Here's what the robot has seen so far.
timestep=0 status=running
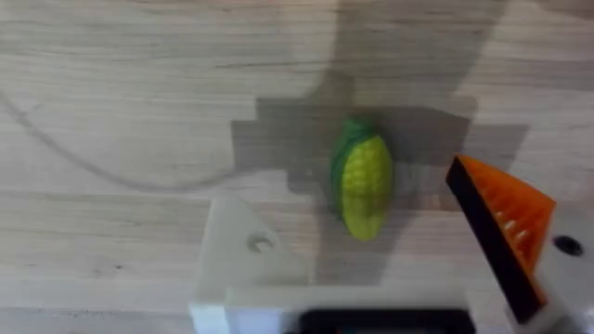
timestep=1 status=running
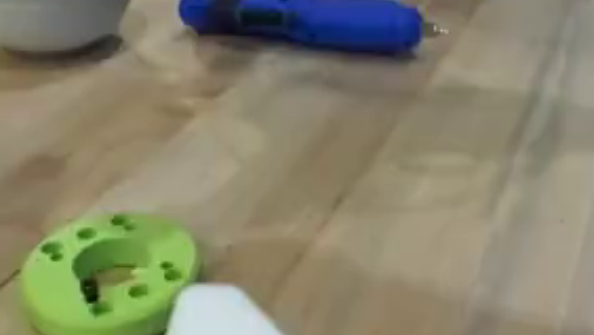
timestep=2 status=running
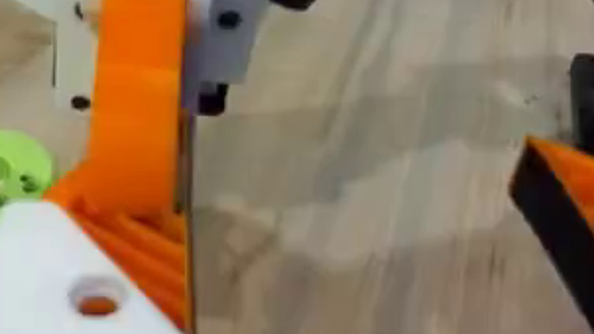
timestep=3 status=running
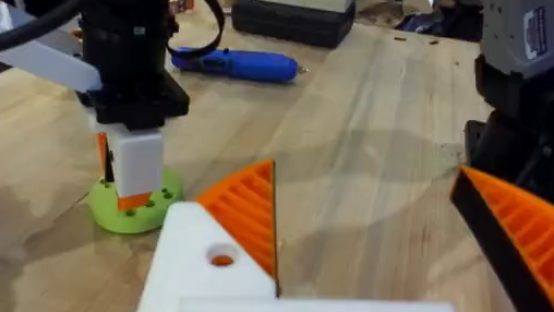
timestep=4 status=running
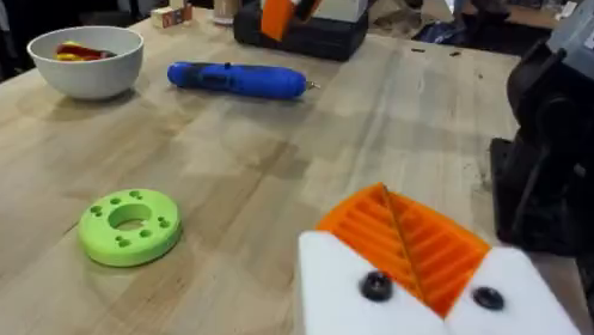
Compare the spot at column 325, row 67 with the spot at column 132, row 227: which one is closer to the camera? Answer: the spot at column 132, row 227
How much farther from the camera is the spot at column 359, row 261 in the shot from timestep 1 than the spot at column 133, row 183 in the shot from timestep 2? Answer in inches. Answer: 11.2 inches
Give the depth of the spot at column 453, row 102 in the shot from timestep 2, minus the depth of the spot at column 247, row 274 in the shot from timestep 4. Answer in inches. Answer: 6.5 inches
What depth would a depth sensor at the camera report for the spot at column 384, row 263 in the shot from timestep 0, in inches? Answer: 10.0 inches
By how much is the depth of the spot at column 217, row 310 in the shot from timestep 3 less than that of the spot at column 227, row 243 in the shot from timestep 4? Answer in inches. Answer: 11.7 inches
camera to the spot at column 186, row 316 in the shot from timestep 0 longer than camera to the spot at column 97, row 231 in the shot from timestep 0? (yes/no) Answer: yes
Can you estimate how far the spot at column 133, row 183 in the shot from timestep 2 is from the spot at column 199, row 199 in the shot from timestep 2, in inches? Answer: 10.9 inches
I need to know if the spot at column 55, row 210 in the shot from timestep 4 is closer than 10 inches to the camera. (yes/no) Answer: no
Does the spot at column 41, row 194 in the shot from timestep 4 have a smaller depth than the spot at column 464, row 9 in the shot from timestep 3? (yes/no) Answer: yes
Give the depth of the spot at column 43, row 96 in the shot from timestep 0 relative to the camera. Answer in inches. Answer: 7.6 inches
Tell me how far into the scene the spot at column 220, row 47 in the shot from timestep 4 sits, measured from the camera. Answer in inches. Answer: 32.9 inches
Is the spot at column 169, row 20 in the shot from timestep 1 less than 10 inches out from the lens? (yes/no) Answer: no
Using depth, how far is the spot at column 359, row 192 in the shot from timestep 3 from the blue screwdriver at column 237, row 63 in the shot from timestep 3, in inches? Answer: 12.2 inches
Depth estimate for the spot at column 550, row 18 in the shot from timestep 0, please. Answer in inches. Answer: 6.8 inches
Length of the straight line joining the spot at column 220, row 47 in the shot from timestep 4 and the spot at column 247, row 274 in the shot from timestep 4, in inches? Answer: 22.7 inches
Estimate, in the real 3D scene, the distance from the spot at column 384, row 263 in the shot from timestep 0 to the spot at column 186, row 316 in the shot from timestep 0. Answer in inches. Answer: 6.7 inches
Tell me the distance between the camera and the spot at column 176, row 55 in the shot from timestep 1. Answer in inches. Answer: 25.7 inches
